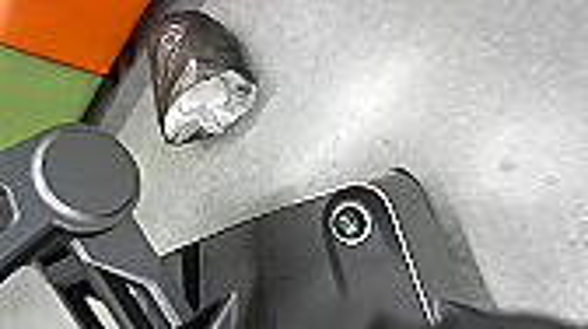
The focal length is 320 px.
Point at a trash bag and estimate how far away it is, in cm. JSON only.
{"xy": [197, 54], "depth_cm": 79.3}
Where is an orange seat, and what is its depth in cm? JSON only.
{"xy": [71, 29], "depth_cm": 101.3}
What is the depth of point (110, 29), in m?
1.08
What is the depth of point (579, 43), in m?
0.52
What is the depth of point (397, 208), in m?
0.40
